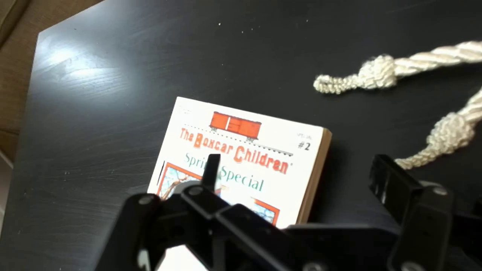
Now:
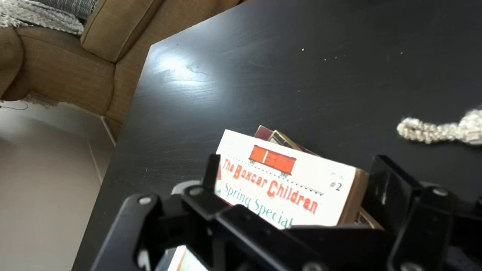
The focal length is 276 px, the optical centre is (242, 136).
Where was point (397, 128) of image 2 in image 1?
[314, 84]
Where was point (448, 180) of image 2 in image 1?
[356, 121]
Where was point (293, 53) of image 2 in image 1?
[210, 28]
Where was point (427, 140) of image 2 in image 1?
[338, 91]
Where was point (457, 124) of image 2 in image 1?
[357, 74]
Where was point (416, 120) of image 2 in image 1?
[327, 76]
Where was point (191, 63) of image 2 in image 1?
[97, 48]
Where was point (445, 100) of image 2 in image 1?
[345, 56]
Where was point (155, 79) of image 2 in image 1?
[53, 71]
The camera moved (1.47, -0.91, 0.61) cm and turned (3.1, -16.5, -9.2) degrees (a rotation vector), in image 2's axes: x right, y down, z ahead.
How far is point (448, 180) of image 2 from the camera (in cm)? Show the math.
Same point in image 1: (356, 121)
Lens distortion: small
Without the rotation = (356, 121) rotated by (-3.1, 16.5, 9.2) degrees = (465, 164)
Disparity in x = 465 − 448 = 17 px
Pixels from centre = 465 − 242 = 223 px
Depth = (focal length × move right − pixels from centre × move ahead) ÷ disparity = (276 × 1.47 − 223 × 0.61) ÷ 17 = (405.72 − 136.03) ÷ 17 = 269.69 ÷ 17 = 15.9 cm
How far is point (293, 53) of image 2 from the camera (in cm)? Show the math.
Same point in image 1: (210, 28)
Lens distortion: small
Without the rotation = (210, 28) rotated by (-3.1, 16.5, 9.2) degrees = (306, 46)
Disparity in x = 306 − 293 = 13 px
Pixels from centre = 306 − 242 = 64 px
Depth = (focal length × move right − pixels from centre × move ahead) ÷ disparity = (276 × 1.47 − 64 × 0.61) ÷ 13 = (405.72 − 39.04) ÷ 13 = 366.68 ÷ 13 = 28.2 cm
